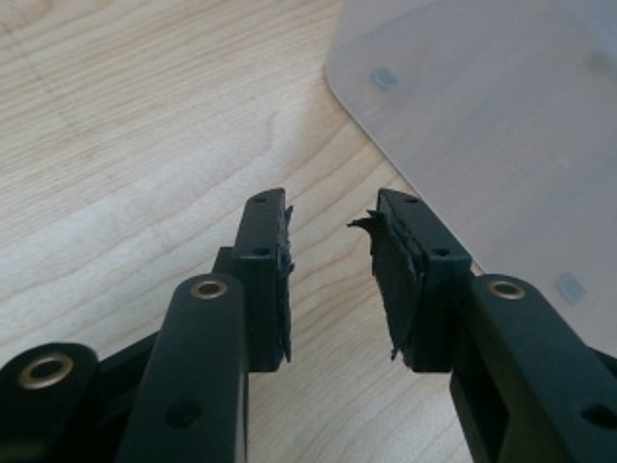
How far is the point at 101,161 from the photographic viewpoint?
154 mm

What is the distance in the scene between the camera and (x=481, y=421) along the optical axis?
0.230 ft

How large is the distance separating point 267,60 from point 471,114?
0.096 meters

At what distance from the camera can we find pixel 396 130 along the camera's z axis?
164mm

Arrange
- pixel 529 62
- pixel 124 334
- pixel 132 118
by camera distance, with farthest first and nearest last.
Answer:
pixel 132 118 → pixel 124 334 → pixel 529 62

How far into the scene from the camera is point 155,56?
6.92 inches

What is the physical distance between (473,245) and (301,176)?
0.236ft

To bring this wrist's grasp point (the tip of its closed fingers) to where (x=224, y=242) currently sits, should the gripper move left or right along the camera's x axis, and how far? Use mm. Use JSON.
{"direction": "left", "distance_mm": 33}

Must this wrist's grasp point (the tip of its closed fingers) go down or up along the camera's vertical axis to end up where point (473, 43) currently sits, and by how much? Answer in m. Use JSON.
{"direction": "up", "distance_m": 0.049}

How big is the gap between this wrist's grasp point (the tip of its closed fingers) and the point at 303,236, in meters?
0.051

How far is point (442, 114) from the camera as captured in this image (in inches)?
5.62

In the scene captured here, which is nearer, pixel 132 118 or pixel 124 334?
pixel 124 334

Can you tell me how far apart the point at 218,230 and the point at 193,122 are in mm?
48

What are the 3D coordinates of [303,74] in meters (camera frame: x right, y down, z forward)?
(-0.002, -0.070, 0.187)

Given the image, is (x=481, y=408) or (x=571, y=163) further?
(x=571, y=163)

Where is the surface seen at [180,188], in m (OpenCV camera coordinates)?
(-0.048, -0.016, 0.156)

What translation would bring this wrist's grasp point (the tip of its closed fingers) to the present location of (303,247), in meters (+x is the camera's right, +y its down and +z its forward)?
(-0.005, 0.011, 0.049)

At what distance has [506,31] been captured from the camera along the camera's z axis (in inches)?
4.37

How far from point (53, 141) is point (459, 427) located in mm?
178

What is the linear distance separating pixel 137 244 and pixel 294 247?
0.182 ft

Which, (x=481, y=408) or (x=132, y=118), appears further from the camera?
(x=132, y=118)

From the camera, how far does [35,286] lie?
0.440 ft

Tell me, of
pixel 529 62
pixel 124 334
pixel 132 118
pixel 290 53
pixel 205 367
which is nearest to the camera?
pixel 205 367

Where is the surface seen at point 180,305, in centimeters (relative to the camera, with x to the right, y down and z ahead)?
(-2.2, 1.3, 7.1)

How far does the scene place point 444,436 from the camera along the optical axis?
14.1cm

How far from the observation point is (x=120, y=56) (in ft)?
0.567

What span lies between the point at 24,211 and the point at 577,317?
19.3 centimetres
